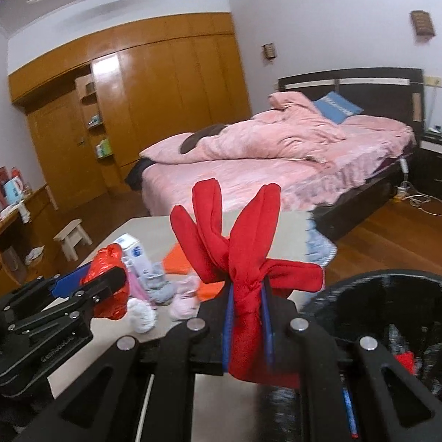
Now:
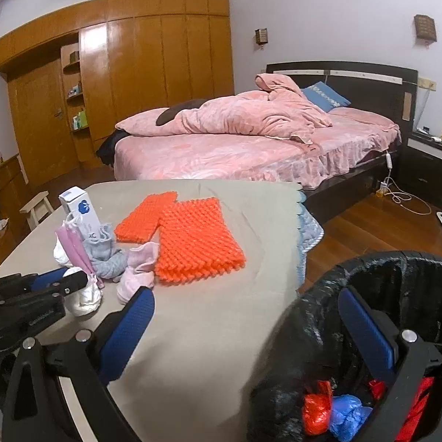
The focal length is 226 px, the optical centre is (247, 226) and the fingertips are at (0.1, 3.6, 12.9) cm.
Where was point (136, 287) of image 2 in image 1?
[185, 310]
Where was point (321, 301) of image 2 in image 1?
[314, 313]
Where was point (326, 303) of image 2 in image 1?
[319, 315]
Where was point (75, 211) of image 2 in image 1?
[130, 255]
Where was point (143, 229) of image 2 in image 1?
[184, 263]
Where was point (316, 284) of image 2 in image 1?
[312, 300]
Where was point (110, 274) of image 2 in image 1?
[162, 299]
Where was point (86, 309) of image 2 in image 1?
[147, 327]
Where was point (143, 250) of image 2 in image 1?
[188, 282]
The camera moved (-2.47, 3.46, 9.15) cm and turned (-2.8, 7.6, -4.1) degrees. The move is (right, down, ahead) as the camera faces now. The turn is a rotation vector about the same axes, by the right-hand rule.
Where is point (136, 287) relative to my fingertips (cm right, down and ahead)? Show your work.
In image 1: (185, 310)
Lens distortion: too large to triangulate
Depth ≈ 20.8 cm
Right of the camera ≈ -11.5 cm
Down from the camera ≈ 6.3 cm
From the fingertips = (right, down, depth) - fingertips = (-11.5, 6.3, 20.8) - (0.1, 3.6, 12.9) = (-11.6, 2.7, 7.9) cm
If I closed now, would that point be between the fingertips? no
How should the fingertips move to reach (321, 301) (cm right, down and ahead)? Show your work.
In image 1: (314, 313)
Lens distortion: large, but it has little effect on this depth
With the camera's turn undone = (314, 313) rotated by (2.8, -7.6, 4.1) degrees = (276, 302)
Shift in x = 276 - 321 = -45 px
Pixels from centre = 276 - 247 = 29 px
Depth = (focal length × move right - pixels from centre × move ahead) / shift = (226 × (-2.47) - 29 × 9.15) / (-45) = (-558.22 - 265.35) / (-45) = -823.57 / (-45) = 18.3 cm
Right of the camera ≈ 6.5 cm
Down from the camera ≈ 6.5 cm
From the fingertips = (right, down, depth) - fingertips = (6.5, 6.5, 18.3) - (0.1, 3.6, 12.9) = (6.4, 2.9, 5.4) cm
If I closed now, would that point be between the fingertips? no
